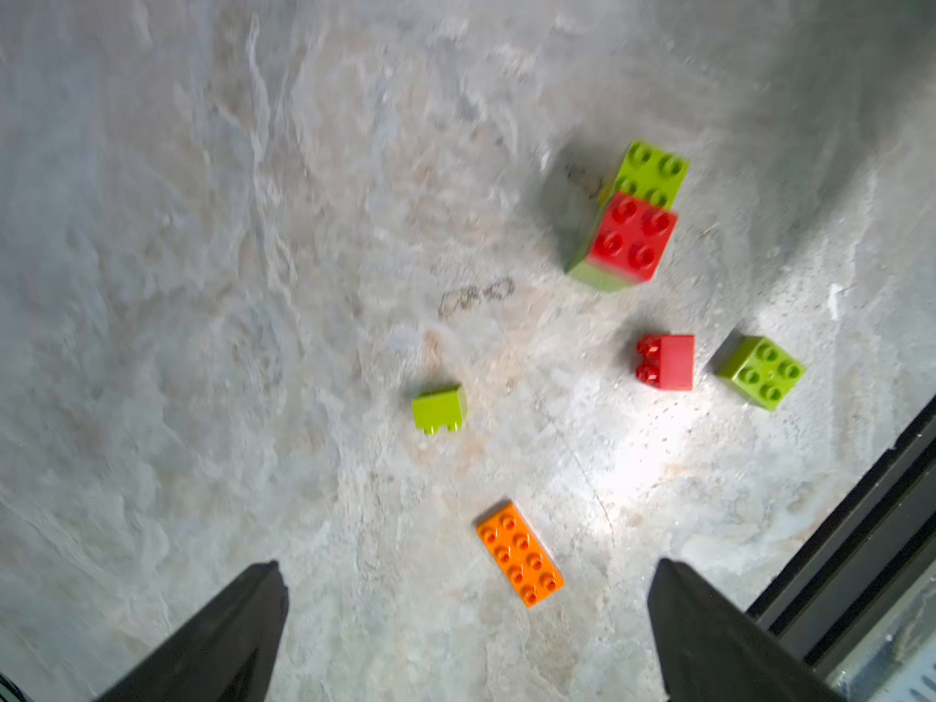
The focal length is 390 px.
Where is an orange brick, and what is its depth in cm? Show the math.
Pixel: (524, 561)
Opposite edges: (492, 514), (547, 597)
Apparent size = √((547 - 492)² + (597 - 514)²) = 100 px
True size ≈ 6.6 cm
Depth = focal length × true size / apparent size = 390 × 6.6 / 100 = 25.7 cm
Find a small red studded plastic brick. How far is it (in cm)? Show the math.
Pixel: (633, 235)
Opposite edges: (600, 225), (663, 252)
Apparent size = √((663 - 600)² + (252 - 225)²) = 69 px
True size ≈ 3.3 cm
Depth = focal length × true size / apparent size = 390 × 3.3 / 69 = 18.7 cm
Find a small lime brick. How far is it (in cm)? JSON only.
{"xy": [761, 371], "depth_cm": 24.3}
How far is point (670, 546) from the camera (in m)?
0.276
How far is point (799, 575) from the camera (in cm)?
26.8
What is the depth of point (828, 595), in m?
0.267
